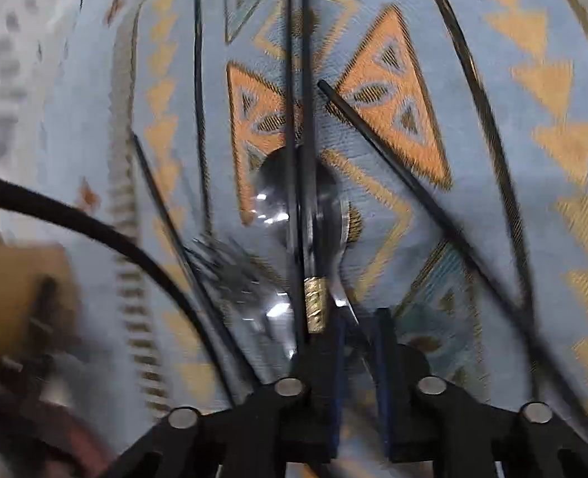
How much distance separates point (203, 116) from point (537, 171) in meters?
0.140

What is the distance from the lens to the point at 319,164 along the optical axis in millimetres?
123

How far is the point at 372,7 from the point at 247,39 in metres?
0.060

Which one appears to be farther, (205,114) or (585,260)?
(205,114)

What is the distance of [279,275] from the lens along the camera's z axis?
5.15 inches

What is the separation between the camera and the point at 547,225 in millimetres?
86

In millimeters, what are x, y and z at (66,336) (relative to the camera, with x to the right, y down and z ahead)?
(-188, 77, 226)

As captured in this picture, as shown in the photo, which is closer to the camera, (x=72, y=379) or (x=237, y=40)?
(x=237, y=40)

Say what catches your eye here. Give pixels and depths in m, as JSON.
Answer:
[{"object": "shiny steel spoon", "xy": [273, 191], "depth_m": 0.132}]

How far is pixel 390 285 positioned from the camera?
0.363 feet

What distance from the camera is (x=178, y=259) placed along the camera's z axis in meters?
0.157

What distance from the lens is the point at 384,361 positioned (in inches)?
3.18

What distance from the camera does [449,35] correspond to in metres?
0.099

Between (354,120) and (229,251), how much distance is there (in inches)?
2.84

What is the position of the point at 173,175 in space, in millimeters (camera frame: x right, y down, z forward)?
(-60, -30, 160)

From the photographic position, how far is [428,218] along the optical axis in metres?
0.105

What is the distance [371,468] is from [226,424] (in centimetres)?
8.4

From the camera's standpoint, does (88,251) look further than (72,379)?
No
